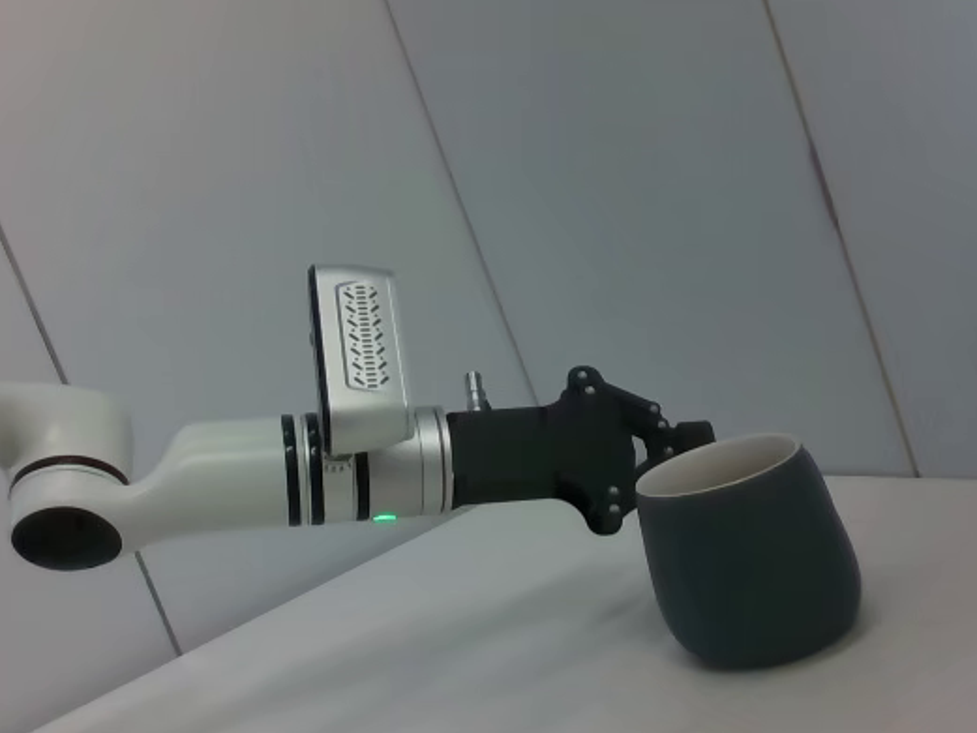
Input: In the real world, how wide is the cup at pixel column 745, row 538?
Output: approximately 89mm
Input: What's the camera's distance to the cup at pixel column 745, row 538?
Output: approximately 507mm
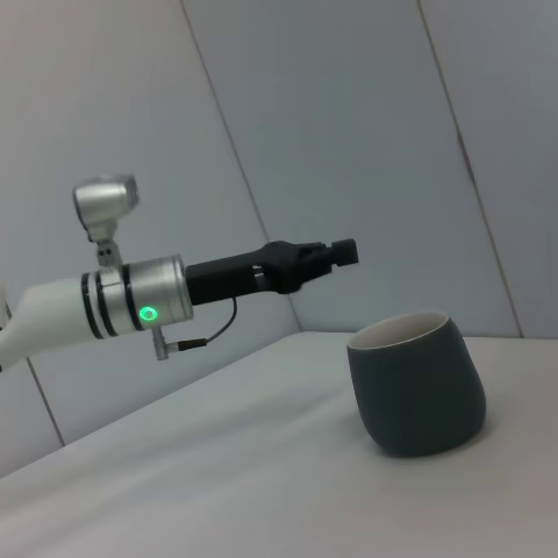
Input: What's the camera's distance to the cup at pixel column 420, row 395?
Output: approximately 508mm
